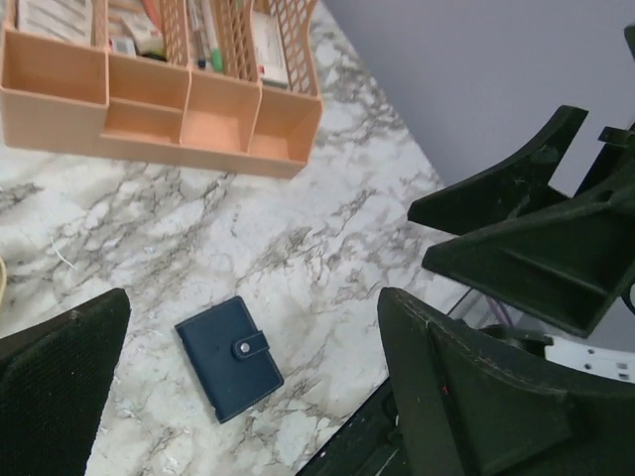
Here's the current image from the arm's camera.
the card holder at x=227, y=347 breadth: 3.1 in.
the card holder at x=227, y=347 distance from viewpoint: 16.9 in.
